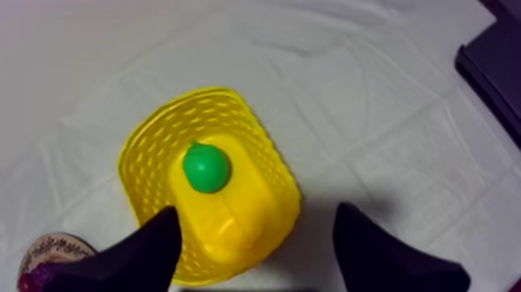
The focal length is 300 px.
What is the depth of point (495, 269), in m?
0.319
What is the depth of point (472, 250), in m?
0.336
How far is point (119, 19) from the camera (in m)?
0.436
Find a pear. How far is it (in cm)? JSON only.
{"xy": [207, 168], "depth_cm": 38.8}
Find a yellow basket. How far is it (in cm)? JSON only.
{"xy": [155, 140], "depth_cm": 38.5}
